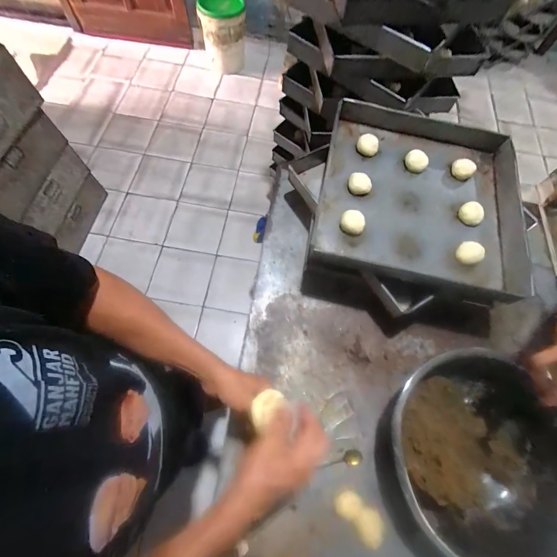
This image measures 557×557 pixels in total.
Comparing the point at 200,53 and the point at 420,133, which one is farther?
the point at 200,53

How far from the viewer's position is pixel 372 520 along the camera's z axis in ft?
1.775

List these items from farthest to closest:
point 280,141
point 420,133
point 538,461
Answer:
point 280,141 → point 420,133 → point 538,461

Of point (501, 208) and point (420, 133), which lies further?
point (420, 133)

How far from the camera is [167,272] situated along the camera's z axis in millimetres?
1497

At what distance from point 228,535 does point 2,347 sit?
0.986ft

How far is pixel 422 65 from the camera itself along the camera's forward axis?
840 mm

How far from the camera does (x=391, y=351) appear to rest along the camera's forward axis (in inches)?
26.77

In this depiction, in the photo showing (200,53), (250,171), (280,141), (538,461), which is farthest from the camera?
(200,53)

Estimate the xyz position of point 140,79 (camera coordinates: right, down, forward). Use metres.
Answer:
(-1.116, -1.606, 2.262)

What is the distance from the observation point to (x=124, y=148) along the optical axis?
5.589 ft

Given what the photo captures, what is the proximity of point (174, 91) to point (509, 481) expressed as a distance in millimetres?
2569

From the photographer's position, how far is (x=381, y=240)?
66.1cm

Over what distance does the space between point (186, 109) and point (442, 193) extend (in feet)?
6.568

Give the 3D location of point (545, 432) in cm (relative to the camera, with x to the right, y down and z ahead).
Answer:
(51.8, 29.9, 54.1)

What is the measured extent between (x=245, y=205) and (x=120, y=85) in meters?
1.404

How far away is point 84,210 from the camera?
162.6cm

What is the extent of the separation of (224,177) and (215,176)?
0.057 meters

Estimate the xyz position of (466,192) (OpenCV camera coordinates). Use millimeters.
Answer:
(485, -221, 719)

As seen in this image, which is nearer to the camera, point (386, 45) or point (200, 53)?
point (386, 45)

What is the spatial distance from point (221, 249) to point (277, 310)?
1034 mm

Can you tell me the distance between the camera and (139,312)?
400 mm

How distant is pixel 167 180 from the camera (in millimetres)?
1757
